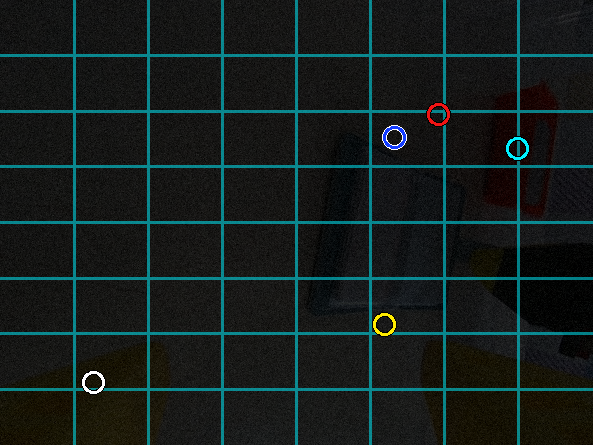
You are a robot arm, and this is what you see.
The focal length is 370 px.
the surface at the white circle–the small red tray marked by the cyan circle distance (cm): 40
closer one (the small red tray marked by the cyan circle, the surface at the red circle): surface at the red circle
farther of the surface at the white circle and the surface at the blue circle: surface at the blue circle
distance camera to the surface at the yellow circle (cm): 27
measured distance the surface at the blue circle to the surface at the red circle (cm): 7
